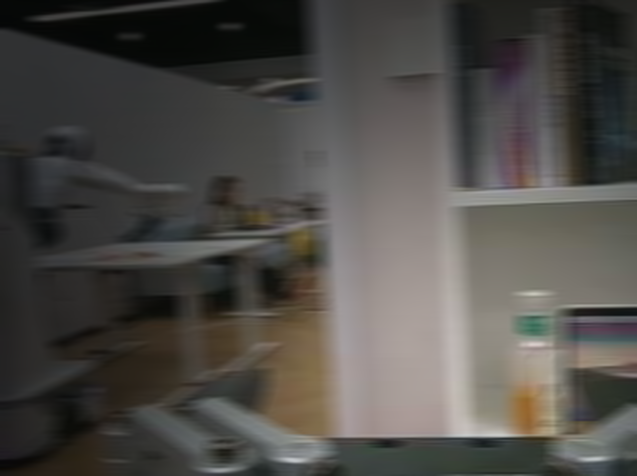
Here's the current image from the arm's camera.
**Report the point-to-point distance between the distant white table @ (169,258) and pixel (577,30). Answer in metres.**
2.981 m

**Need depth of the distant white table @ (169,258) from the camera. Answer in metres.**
3.567 m

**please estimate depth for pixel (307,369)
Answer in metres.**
3.834 m

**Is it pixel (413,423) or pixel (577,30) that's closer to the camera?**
pixel (577,30)

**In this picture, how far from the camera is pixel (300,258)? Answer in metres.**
6.453 m

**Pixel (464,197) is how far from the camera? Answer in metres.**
0.845 m

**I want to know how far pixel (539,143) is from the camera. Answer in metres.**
0.866 m

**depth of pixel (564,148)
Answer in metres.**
0.841 m

